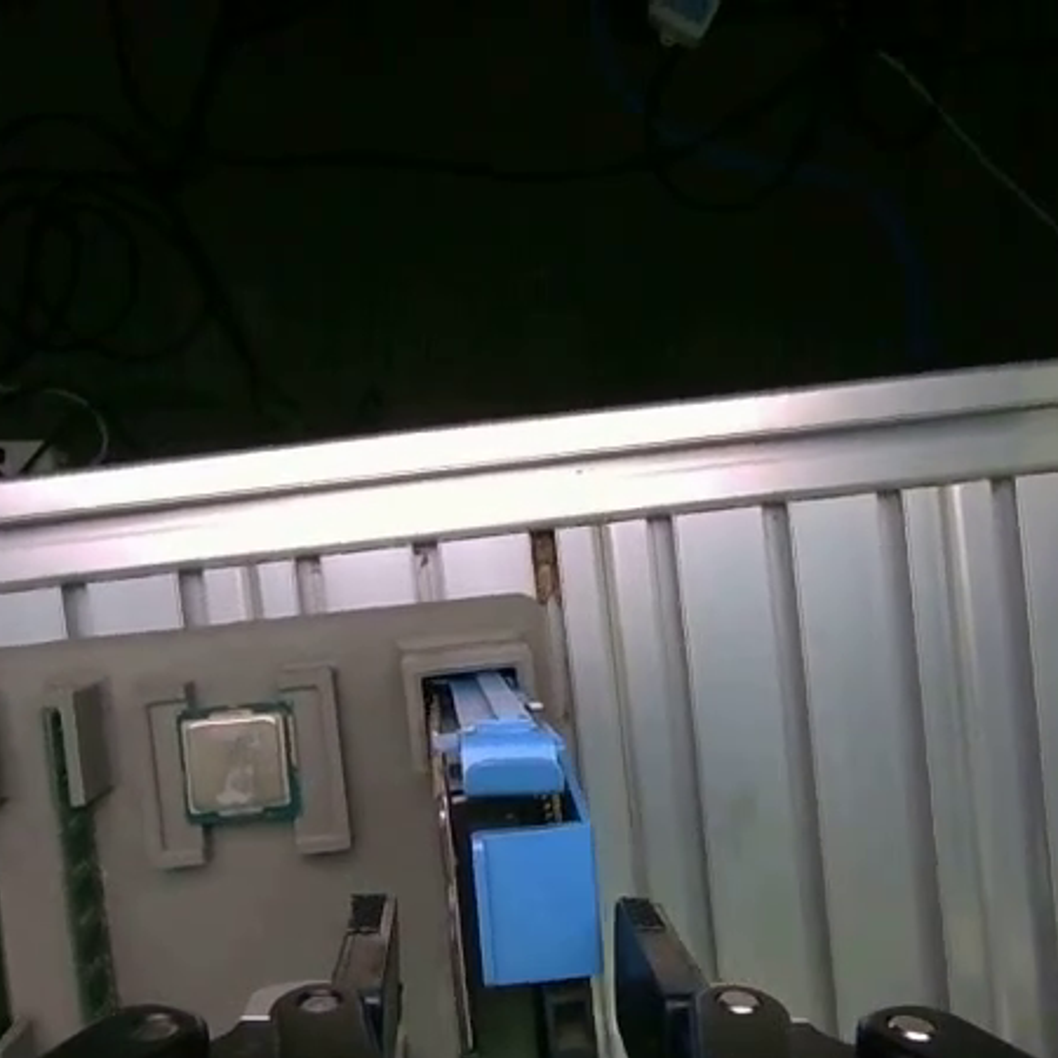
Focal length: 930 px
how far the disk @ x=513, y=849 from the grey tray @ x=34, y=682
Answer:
roughly 209 mm
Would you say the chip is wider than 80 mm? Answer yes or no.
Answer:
no
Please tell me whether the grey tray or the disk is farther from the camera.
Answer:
the grey tray
